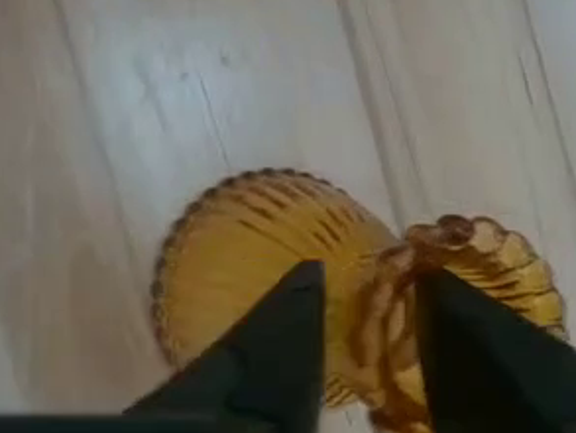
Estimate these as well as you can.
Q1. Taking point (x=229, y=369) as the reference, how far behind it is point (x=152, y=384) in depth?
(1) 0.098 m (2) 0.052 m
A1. 1

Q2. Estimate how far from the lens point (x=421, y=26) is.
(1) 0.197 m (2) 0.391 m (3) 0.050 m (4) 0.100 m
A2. 1

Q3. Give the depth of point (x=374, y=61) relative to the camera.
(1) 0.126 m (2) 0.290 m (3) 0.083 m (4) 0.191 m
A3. 4

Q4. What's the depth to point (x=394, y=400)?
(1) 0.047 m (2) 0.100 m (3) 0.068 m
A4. 2

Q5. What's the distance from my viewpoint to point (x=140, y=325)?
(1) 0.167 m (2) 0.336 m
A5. 1

